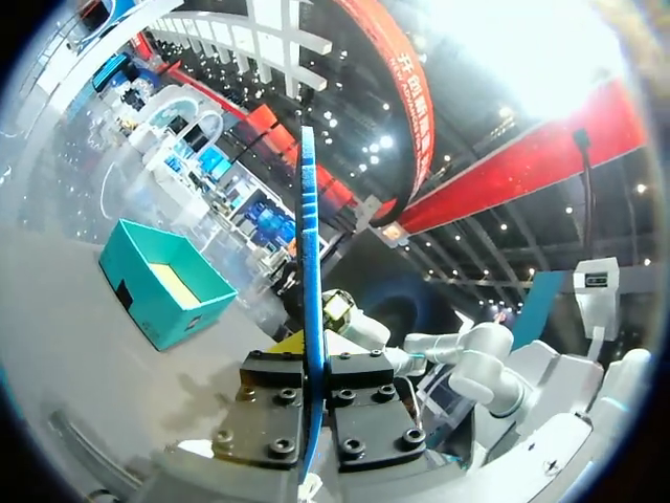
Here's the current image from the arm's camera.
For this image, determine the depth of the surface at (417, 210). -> 575.3 centimeters
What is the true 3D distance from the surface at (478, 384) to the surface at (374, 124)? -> 590.5 centimeters
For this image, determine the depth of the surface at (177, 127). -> 454.4 centimeters
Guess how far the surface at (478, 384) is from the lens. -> 32.5 centimeters
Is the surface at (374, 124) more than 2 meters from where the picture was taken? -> yes
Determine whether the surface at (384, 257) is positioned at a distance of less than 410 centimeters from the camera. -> yes
